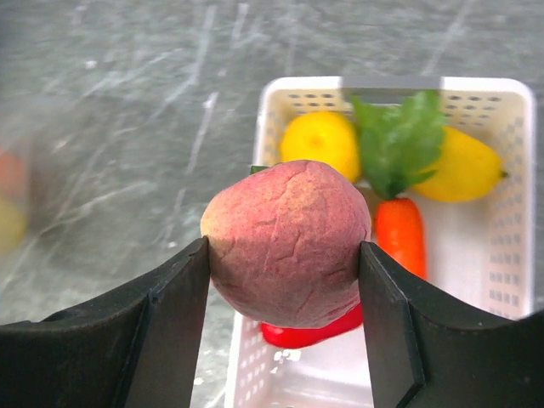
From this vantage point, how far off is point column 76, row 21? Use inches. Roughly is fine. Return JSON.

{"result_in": 20}

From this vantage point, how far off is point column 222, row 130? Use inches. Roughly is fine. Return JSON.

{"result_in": 16}

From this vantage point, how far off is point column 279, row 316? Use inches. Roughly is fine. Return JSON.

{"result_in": 6}

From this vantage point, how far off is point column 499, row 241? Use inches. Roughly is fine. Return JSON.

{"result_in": 11}

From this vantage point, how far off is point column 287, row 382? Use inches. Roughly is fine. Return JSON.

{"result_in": 14}

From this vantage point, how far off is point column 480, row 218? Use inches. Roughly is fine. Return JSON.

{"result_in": 13}

